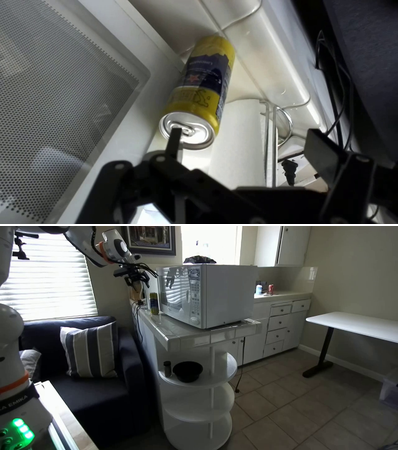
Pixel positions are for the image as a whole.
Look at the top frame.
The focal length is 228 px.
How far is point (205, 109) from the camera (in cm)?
19.7
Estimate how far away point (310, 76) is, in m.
0.416
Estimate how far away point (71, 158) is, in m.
0.176
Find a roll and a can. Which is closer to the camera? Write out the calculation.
Roll: pixel (239, 146), depth ≈ 29.4 cm
Can: pixel (204, 73), depth ≈ 22.6 cm
Comparison: 22.6 < 29.4
Closer to the camera: can
